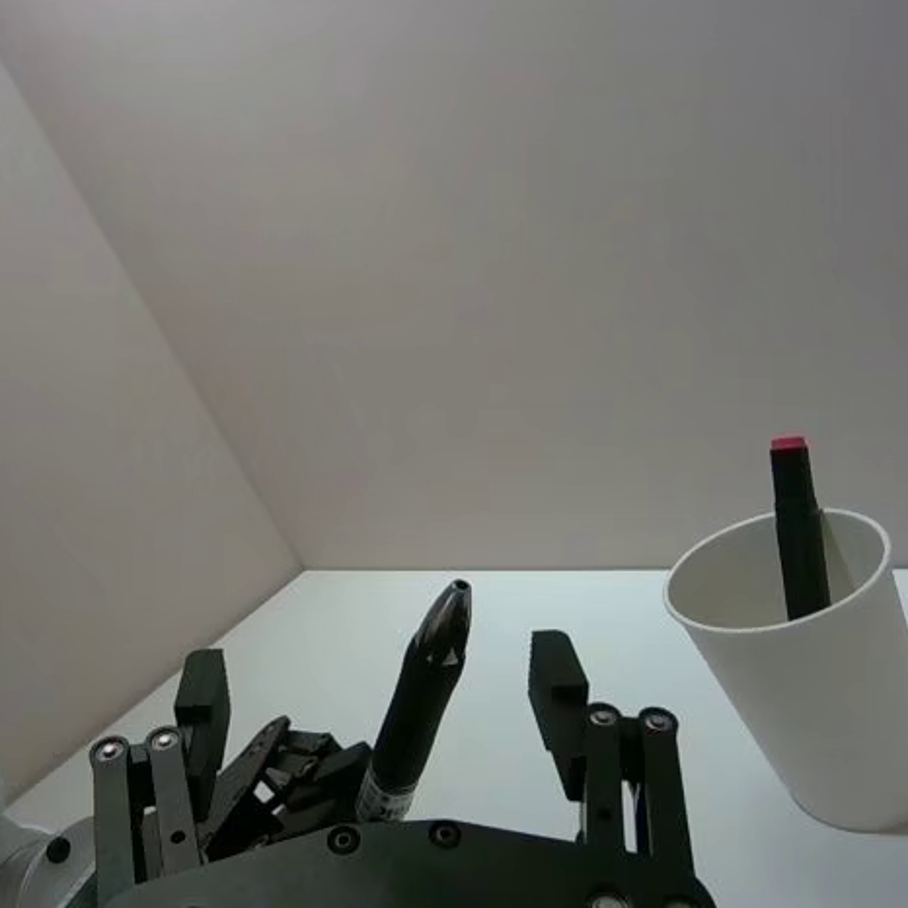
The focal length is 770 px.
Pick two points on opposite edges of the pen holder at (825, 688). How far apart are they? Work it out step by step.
Real size ≈ 13.2 cm
Edge pixels: (763, 514), (837, 825)
Size in the image = √((837 − 763)² + (825 − 514)²) = 320 px
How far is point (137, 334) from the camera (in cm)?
86.2
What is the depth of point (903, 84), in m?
0.328
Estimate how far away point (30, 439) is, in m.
0.778
